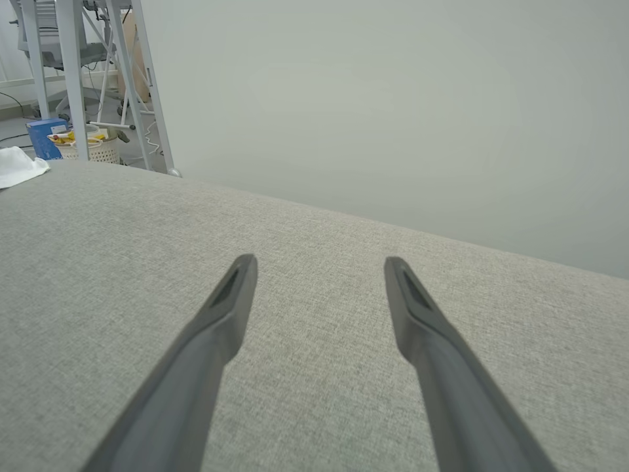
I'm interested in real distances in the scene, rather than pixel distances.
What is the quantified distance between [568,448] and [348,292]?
0.122m

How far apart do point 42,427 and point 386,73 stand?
19.09 inches

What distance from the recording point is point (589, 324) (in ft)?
0.625

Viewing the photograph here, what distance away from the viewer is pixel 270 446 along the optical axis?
123mm

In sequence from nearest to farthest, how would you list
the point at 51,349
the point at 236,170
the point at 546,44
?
the point at 51,349
the point at 546,44
the point at 236,170

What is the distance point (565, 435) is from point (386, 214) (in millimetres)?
427

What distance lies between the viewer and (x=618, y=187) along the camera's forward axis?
14.94 inches

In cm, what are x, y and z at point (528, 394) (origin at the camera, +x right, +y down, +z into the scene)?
(9.8, 7.3, 14.6)

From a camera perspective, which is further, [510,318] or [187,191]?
[187,191]

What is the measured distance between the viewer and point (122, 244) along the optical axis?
0.789 ft

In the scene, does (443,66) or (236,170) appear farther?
(236,170)

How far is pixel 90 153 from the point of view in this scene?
4.112 feet

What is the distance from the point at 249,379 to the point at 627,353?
0.659ft

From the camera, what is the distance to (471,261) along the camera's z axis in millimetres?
251

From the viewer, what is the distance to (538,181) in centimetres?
41.7

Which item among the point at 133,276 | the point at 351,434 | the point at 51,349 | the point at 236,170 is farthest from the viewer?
the point at 236,170

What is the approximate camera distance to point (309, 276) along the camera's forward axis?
0.215 metres

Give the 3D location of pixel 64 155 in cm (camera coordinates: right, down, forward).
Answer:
(-104.0, -33.4, 129.1)

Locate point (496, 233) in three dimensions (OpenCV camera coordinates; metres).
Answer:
(0.266, -0.003, 0.472)

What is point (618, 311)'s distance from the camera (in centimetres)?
20.3

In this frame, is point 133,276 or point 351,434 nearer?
point 351,434
